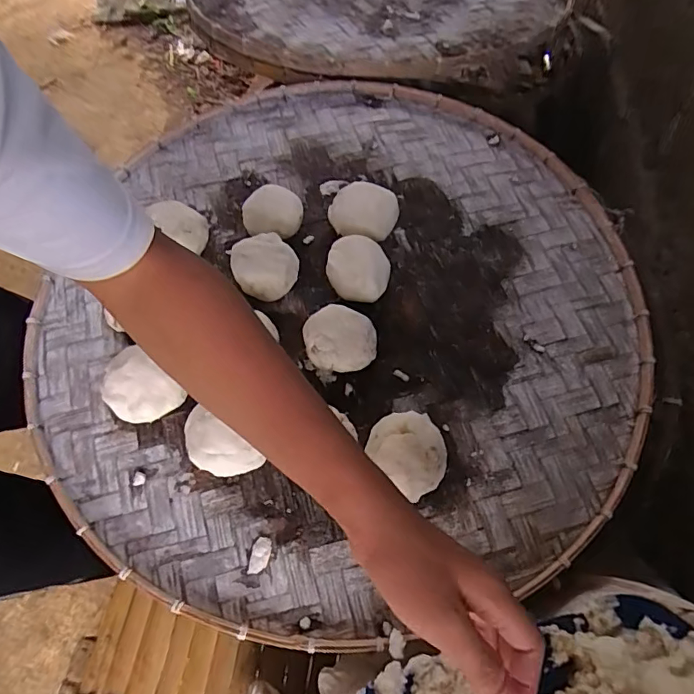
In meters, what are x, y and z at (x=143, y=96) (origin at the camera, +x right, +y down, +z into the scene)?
(-0.681, -0.840, 1.631)

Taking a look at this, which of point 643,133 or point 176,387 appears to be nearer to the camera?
point 176,387

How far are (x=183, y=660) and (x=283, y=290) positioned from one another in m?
0.506

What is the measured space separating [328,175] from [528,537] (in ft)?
1.668

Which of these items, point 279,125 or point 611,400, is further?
point 279,125

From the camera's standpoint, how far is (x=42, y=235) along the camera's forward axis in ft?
0.918

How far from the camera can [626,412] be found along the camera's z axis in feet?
1.774

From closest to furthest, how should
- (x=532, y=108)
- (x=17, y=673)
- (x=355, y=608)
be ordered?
(x=355, y=608) < (x=532, y=108) < (x=17, y=673)

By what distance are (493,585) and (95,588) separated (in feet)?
3.512

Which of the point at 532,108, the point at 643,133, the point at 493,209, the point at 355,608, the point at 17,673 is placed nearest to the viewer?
the point at 355,608

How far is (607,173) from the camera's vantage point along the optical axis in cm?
92.8

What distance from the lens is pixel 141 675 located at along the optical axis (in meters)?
0.629

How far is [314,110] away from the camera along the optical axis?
27.79 inches

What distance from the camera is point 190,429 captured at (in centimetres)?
49.2

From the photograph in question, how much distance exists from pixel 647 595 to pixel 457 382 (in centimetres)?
26.0

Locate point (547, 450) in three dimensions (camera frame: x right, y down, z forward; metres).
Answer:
(0.213, 0.110, 0.516)

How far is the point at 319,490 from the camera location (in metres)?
0.320

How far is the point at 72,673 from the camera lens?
63.4cm

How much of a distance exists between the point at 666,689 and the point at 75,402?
2.038ft

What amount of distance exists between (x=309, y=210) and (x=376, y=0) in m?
0.452

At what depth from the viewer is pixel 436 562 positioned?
28.7cm

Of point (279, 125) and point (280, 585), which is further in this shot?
point (279, 125)

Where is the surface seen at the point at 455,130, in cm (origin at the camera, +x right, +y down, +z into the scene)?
(15.4, -30.9, 69.4)
